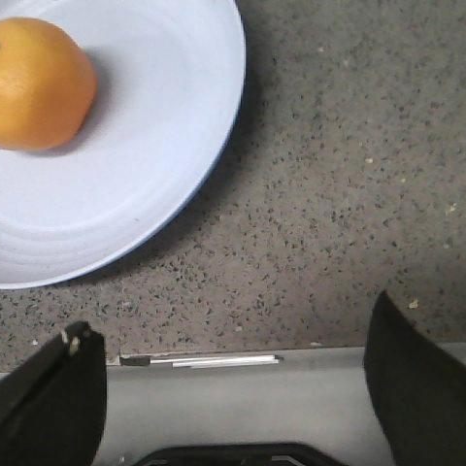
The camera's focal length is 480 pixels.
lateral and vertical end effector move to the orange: Left by 10 centimeters, then up by 5 centimeters
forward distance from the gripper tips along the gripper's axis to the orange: 15 centimeters
